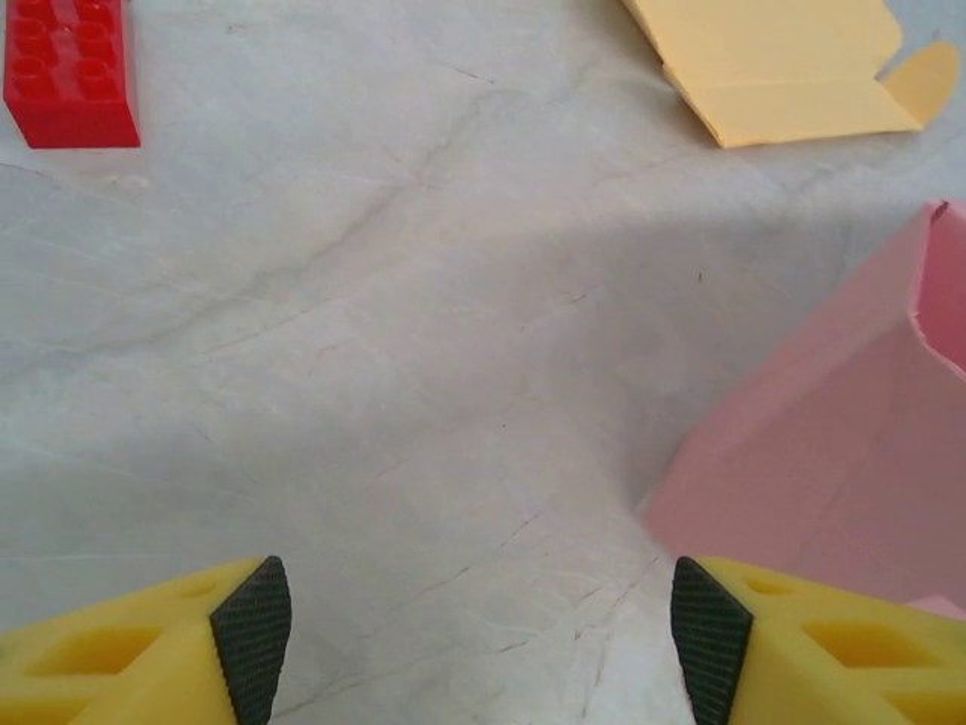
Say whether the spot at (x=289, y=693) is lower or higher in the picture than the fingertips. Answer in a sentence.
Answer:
The spot at (x=289, y=693) is lower in the picture.
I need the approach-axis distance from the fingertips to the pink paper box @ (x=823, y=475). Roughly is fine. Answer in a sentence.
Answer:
The forward offset of the pink paper box @ (x=823, y=475) from the gripper's fingertips along the approach axis is 3cm.
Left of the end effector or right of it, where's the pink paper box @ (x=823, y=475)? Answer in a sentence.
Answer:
To bring the tool in line with the pink paper box @ (x=823, y=475), nudge it right.
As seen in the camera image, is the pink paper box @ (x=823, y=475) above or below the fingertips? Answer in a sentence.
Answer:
In the camera image, the pink paper box @ (x=823, y=475) is above the fingertips.
